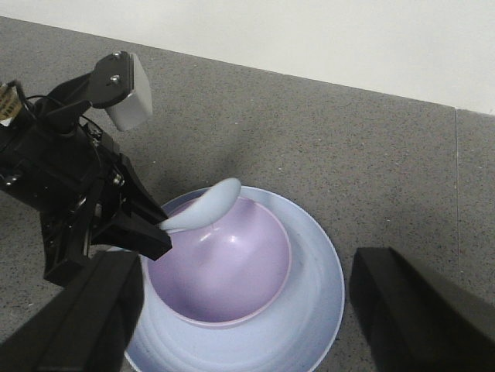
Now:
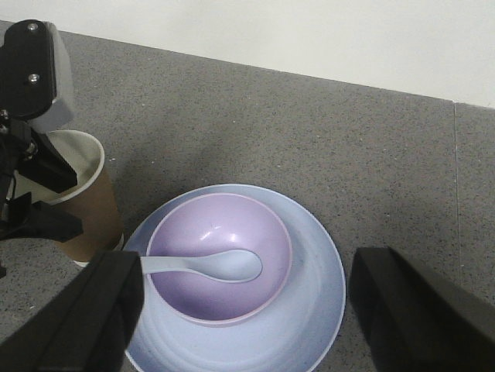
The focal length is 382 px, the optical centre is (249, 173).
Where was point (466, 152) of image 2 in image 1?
[467, 158]
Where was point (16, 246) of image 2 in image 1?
[16, 243]
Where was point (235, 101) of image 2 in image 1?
[237, 102]
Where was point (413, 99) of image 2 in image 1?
[415, 104]
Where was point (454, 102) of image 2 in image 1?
[456, 109]
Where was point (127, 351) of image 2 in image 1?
[126, 351]
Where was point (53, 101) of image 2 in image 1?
moved
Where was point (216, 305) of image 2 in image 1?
[215, 307]
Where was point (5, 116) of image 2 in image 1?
moved
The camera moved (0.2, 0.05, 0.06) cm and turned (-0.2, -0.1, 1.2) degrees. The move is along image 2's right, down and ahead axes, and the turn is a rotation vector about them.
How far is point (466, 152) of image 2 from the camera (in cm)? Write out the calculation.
Match in image 1: (467, 158)
Lens distortion: small
With the camera's turn undone = (467, 158) rotated by (0.2, 0.1, -1.2) degrees = (468, 152)
Shift in x = 468 − 466 = 2 px, too small to triangulate
Depth ≈ 51.6 cm
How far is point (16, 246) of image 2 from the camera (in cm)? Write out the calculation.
Match in image 1: (16, 243)
Lens distortion: small
With the camera's turn undone = (16, 243) rotated by (0.2, 0.1, -1.2) degrees = (19, 246)
Shift in x = 19 − 16 = 3 px, too small to triangulate
Depth ≈ 41.9 cm
